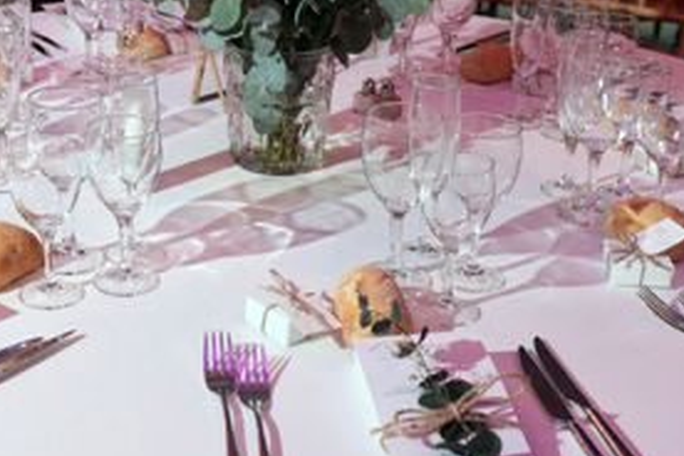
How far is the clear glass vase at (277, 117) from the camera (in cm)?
157.8
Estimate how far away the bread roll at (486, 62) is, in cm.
195.2
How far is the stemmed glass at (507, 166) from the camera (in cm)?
131.5
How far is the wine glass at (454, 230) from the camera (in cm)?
127.2
